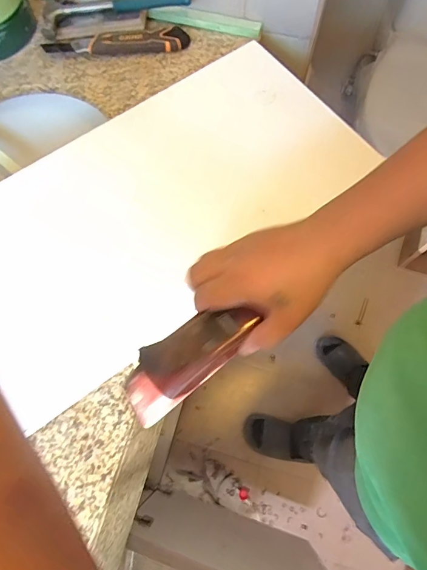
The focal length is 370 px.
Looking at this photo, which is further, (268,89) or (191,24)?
(191,24)

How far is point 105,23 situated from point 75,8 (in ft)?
0.175

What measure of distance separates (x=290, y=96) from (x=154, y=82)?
0.228m

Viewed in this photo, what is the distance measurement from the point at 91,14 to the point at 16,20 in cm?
13.1

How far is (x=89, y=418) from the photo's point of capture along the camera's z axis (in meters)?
0.430

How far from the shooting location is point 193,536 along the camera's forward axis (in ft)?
2.311

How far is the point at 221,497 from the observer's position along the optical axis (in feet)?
3.721

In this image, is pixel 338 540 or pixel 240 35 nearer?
pixel 240 35

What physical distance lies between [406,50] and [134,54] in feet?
3.112

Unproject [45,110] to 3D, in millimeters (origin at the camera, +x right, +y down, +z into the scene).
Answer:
(-307, -319, 668)

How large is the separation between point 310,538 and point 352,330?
2.268 feet

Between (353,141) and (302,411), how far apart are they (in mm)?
1076

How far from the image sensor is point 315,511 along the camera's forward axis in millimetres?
1162

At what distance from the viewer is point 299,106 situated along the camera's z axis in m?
0.535

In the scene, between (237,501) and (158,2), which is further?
(237,501)

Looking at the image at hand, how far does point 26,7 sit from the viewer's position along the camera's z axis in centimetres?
63.3

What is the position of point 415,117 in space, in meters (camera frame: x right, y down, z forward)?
(0.632, -0.524, 1.145)

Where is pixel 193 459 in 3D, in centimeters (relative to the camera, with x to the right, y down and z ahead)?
(-6.8, 58.6, 122.7)

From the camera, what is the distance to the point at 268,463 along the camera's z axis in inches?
48.19

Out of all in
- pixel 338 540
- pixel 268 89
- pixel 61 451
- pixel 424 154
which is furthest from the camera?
pixel 338 540

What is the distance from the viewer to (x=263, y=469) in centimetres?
121.3

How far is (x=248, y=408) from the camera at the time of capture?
1336 mm

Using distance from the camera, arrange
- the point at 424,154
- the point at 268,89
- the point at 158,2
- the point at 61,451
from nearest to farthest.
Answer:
1. the point at 424,154
2. the point at 61,451
3. the point at 268,89
4. the point at 158,2
